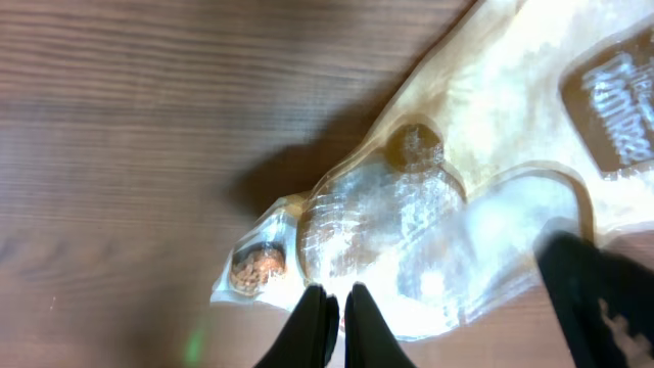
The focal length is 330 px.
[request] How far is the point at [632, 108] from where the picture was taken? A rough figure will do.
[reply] Approx. 12 cm
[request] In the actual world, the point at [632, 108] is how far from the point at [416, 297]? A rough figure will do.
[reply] Approx. 12 cm
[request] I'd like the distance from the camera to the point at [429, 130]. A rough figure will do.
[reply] Approx. 13 cm
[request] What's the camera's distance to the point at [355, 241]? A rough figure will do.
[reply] Approx. 15 cm
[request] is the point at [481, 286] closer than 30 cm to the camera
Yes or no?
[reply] Yes
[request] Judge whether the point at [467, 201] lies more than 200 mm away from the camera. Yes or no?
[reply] No
